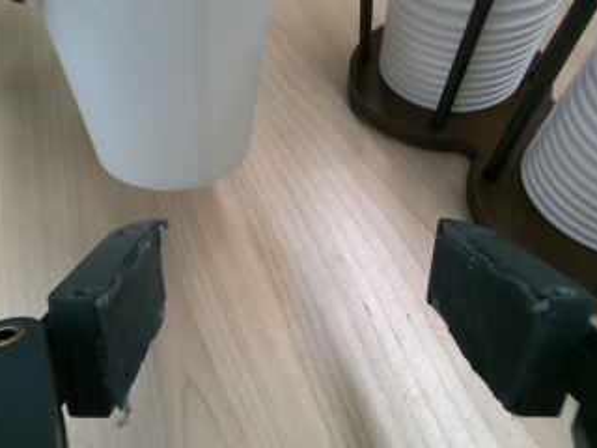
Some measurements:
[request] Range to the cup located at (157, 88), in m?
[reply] 0.104 meters or so.
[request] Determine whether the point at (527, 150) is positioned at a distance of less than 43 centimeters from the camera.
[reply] Yes
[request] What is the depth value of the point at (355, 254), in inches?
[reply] About 7.4 inches from the camera.
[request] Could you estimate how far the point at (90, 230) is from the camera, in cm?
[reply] The camera is 20.1 centimeters from the point at (90, 230).
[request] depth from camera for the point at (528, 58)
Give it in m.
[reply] Looks like 0.205 meters.
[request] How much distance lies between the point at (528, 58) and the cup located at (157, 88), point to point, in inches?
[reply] Approximately 7.3 inches.
